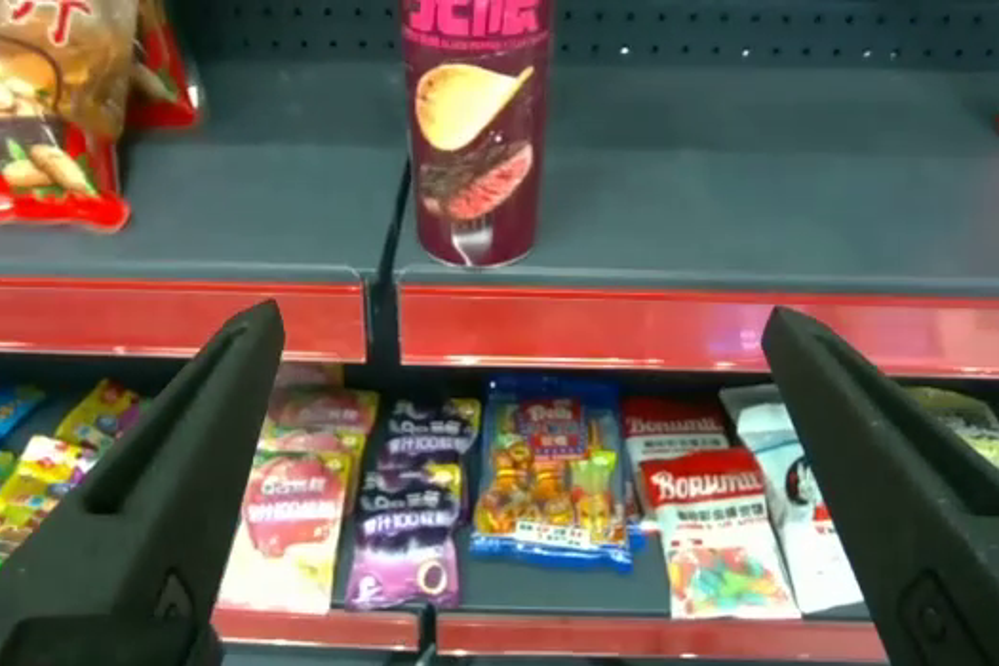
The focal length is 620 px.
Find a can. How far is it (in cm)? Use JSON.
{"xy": [474, 40], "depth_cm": 24.1}
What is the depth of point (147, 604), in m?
0.072
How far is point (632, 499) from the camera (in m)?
0.671
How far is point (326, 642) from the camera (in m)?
0.618
